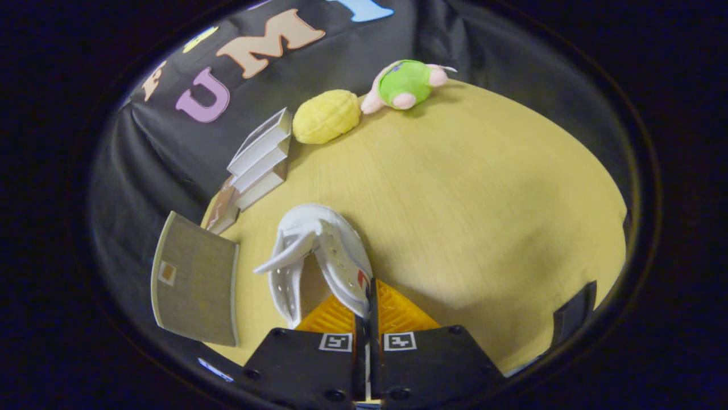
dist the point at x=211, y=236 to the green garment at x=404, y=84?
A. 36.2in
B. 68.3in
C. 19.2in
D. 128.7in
C.
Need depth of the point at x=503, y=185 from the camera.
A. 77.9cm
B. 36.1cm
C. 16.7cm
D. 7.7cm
C.
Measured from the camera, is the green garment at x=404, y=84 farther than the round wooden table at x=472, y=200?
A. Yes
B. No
A.
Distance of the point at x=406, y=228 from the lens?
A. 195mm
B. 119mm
A.
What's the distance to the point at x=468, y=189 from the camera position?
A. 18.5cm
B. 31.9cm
A.
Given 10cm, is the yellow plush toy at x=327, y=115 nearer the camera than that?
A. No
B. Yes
A.
